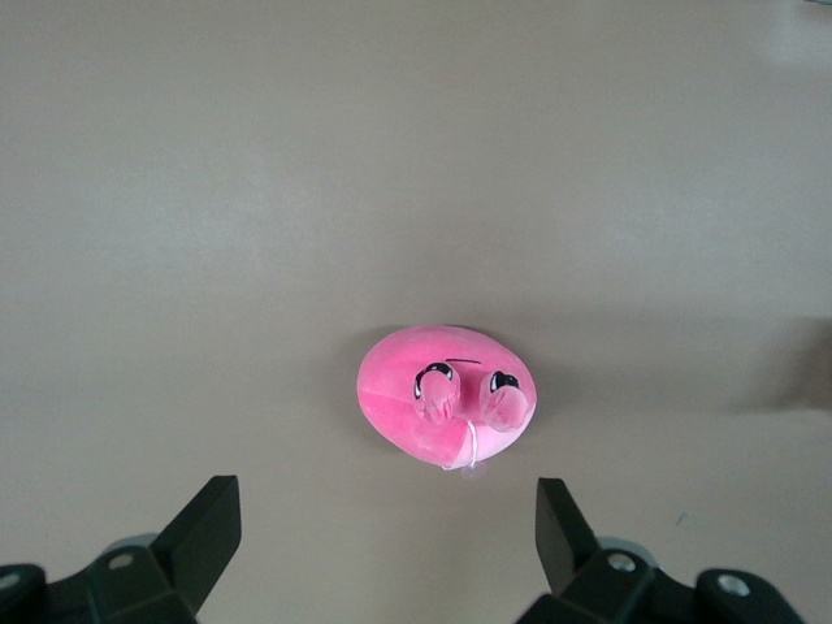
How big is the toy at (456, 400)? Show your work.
Real size: about 18.4 cm
Edges: (374, 345), (515, 439)
Size in pixels = sqrt((515 - 374)^2 + (439 - 345)^2) = 169 px
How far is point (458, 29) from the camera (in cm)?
57.5
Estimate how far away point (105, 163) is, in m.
0.572
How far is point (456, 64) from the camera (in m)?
0.579
